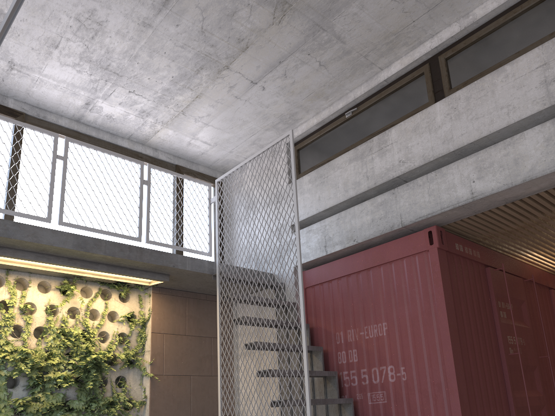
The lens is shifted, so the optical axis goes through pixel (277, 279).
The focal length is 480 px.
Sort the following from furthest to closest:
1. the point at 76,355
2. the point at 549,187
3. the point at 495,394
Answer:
the point at 76,355, the point at 495,394, the point at 549,187

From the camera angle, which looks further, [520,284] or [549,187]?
[520,284]

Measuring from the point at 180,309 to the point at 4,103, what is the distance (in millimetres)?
3086

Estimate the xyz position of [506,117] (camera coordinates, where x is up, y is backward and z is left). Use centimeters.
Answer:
(141, -414, -200)

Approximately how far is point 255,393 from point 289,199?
2.55 m

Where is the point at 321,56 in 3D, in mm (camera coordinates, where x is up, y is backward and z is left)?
(2368, -5033, -462)

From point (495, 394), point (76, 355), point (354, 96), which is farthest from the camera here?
point (354, 96)

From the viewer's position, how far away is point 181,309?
6081 mm

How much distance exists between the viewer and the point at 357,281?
5.28m

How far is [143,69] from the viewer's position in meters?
5.10

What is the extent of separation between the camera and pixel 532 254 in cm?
592

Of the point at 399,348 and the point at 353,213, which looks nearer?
the point at 399,348

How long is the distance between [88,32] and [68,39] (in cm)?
23

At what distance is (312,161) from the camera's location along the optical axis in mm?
6106

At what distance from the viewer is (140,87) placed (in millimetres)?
5373

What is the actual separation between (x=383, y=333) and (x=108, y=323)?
124 inches

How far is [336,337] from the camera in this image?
5.39 metres

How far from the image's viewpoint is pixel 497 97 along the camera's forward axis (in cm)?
423

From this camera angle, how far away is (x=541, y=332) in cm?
596

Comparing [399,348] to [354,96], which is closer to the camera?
[399,348]

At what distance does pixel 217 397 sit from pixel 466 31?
4968mm

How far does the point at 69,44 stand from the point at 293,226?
3.13 m

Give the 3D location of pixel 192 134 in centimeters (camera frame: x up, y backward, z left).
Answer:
(193, -632, 113)
